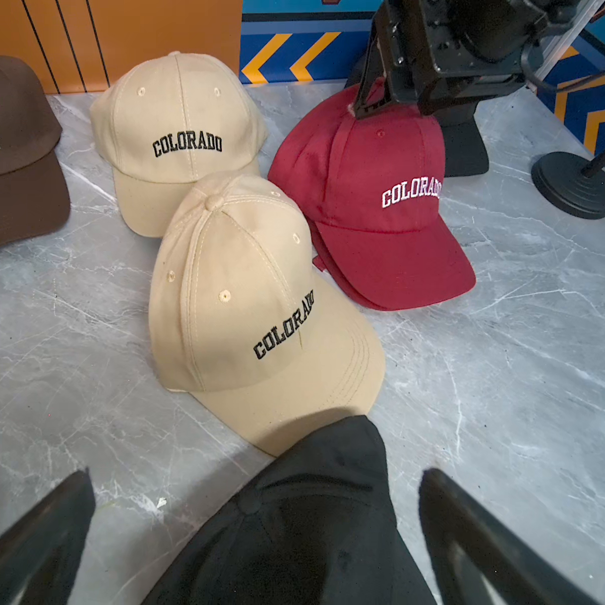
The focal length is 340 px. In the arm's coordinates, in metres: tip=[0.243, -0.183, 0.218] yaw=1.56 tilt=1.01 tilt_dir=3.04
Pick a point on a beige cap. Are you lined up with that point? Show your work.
Beige cap: pixel (180, 127)
Going straight down, the gripper lands at: (228, 502)
Offset right in the image ≈ -0.068 m
Offset up in the image ≈ 0.329 m
Image right, in the arm's axes = (cos(yaw), sin(yaw)) = (cos(1.56), sin(1.56)) = (0.011, 1.000)
Image up, in the arm's axes = (-sin(yaw), cos(yaw)) = (-1.000, 0.011)
Move = offset right × image right + offset up × image up = -0.068 × (0.011, 1.000) + 0.329 × (-1.000, 0.011) = (-0.330, -0.064) m
New position = tip + move = (0.243, -0.183) + (-0.330, -0.064) = (-0.087, -0.247) m
Length of the move = √((-0.330)² + (-0.064)²) = 0.336 m
Lined up (within 0.02 m)? 0.336 ≥ 0.02, so no
